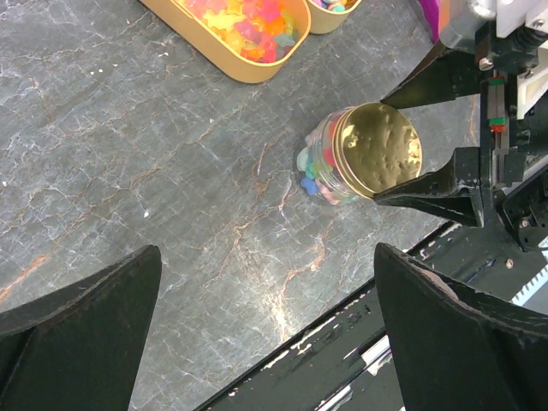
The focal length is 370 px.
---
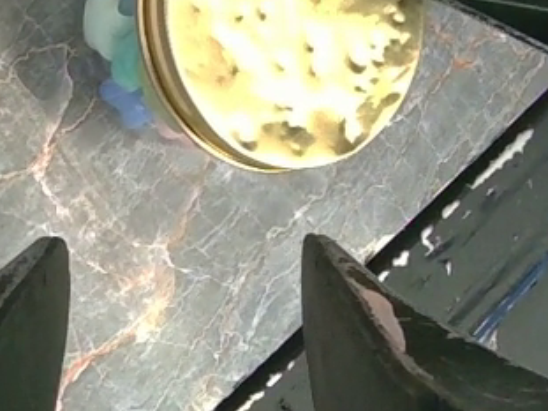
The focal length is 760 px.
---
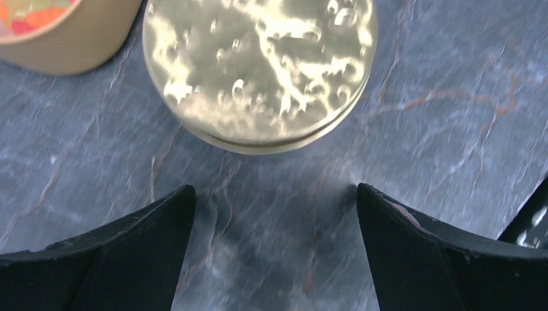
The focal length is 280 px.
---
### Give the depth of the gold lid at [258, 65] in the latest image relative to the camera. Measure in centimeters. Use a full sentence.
The camera depth at the gold lid at [258, 65] in the latest image is 9.3 centimetres.

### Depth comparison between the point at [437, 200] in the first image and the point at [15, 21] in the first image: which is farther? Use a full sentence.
Of the pair the point at [437, 200] in the first image and the point at [15, 21] in the first image, the one farther out is the point at [15, 21] in the first image.

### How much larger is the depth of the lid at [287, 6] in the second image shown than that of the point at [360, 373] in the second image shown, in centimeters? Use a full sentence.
Along the depth axis, the lid at [287, 6] in the second image shown lies beyond the point at [360, 373] in the second image shown by 9.0 centimetres.

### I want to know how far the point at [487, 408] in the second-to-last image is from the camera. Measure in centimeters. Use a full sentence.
The camera depth at the point at [487, 408] in the second-to-last image is 7.3 centimetres.

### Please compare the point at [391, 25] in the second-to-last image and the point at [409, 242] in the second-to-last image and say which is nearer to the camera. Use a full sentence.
Of the point at [391, 25] in the second-to-last image and the point at [409, 242] in the second-to-last image, the one in front from the camera's view is the point at [391, 25] in the second-to-last image.

